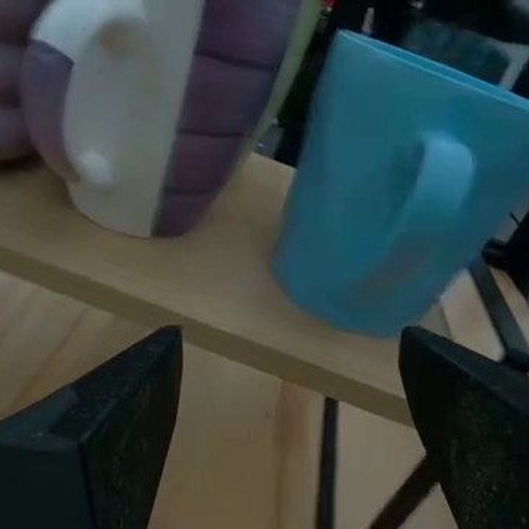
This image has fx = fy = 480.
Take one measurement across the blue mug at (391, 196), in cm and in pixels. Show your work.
Actual span ≈ 7.4 cm
Edges: (298, 161), (492, 235)
Apparent span = √((492 − 298)² + (235 − 161)²) = 208 px
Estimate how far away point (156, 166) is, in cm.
17.4
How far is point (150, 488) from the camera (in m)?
0.084
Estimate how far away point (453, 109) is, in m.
0.135
